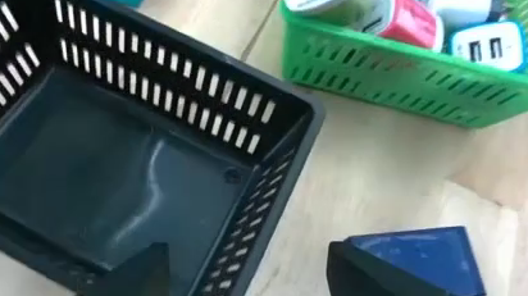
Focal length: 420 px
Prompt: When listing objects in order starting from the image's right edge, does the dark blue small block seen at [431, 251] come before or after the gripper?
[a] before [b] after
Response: [a]

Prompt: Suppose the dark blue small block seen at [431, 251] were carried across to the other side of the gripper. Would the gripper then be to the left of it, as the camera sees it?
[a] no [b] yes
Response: [a]

